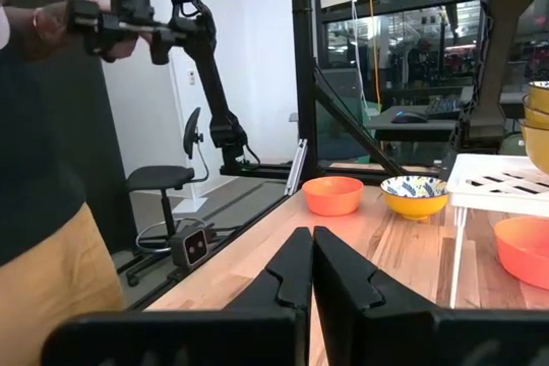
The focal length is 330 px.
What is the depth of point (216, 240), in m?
0.523
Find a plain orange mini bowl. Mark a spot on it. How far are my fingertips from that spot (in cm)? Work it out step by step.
Where the fingertips would meet: pixel (315, 240), depth ≈ 10.9 cm
Plain orange mini bowl: pixel (324, 204), depth ≈ 61.8 cm
Ahead = object depth − fingertip depth = 61.8 − 10.9 = 50.9 cm
Right of the fingertips ≈ 6.7 cm
Down from the fingertips ≈ 2.0 cm
Total distance = √(ahead² + right² + down²) = √(50.9² + 6.7² + 2.0²) = 51.4 cm
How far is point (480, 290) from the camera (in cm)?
38.4
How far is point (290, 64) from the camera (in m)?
3.065
